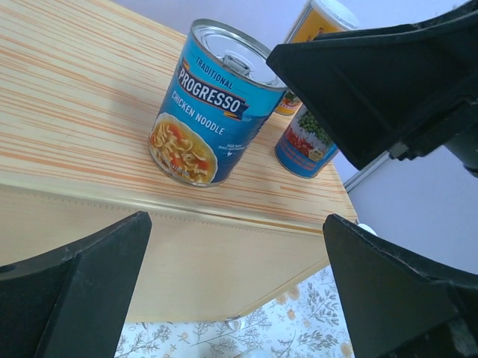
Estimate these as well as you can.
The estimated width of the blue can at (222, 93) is 3.0 in.
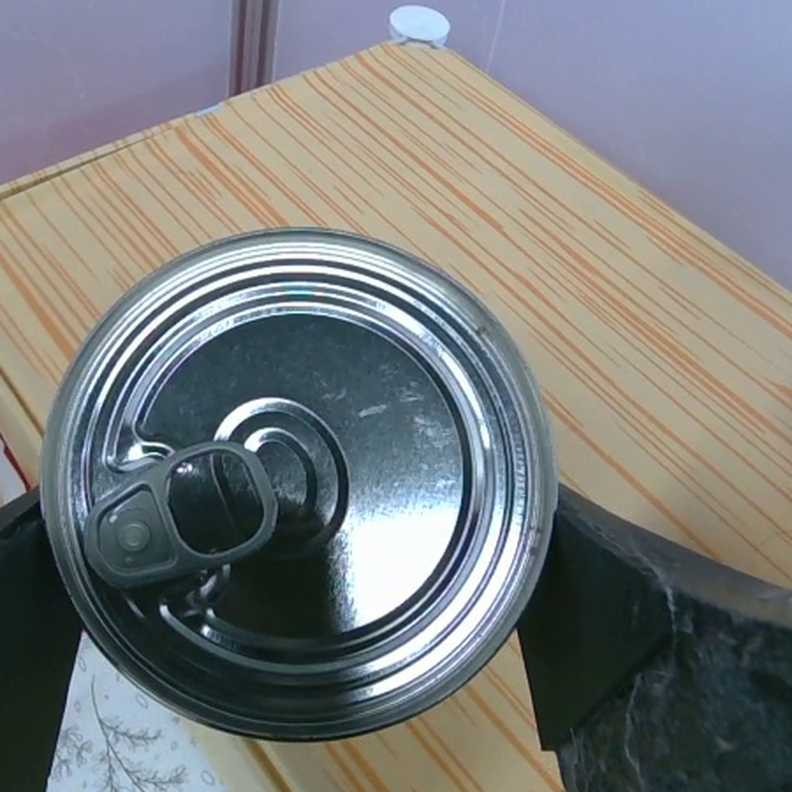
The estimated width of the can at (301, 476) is 3.1 in.
